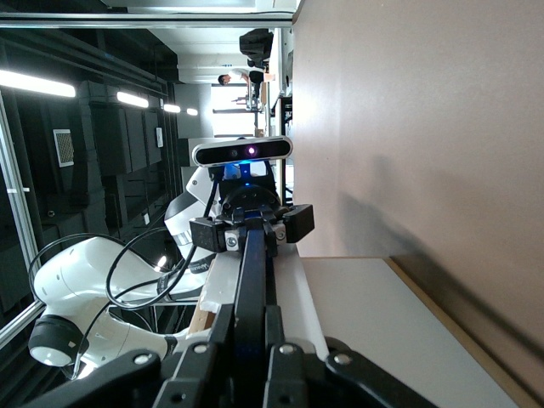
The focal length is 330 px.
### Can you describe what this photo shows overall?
The view looks along a black gripper in an indoor workspace, and the picture appears turned on its side. A robot arm with cables and a camera is in the middle, beside a plain wall or panel on the right and dark glass with light reflections on the left. A person can be seen in the background near a bright window.

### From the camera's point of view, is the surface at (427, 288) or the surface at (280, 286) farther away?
surface at (427, 288)

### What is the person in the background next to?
The person is next to a bright window.

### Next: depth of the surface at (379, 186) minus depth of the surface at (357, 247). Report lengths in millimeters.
-101

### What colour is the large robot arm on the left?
The robot arm is mostly white, with some dark parts.

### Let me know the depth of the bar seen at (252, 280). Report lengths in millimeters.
175

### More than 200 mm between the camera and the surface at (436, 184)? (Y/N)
Y.

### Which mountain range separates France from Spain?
The Pyrenees separate France from Spain.

